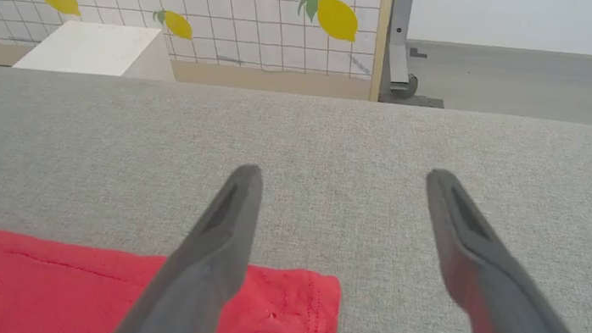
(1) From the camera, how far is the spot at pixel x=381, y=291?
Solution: About 23.0cm
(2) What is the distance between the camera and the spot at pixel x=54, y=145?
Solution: About 32.1cm
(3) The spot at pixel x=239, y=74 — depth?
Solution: About 93.9cm
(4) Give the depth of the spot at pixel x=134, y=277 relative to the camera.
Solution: About 23.6cm
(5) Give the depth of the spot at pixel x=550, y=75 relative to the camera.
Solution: About 94.6cm
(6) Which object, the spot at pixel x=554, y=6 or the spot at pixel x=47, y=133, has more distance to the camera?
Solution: The spot at pixel x=554, y=6
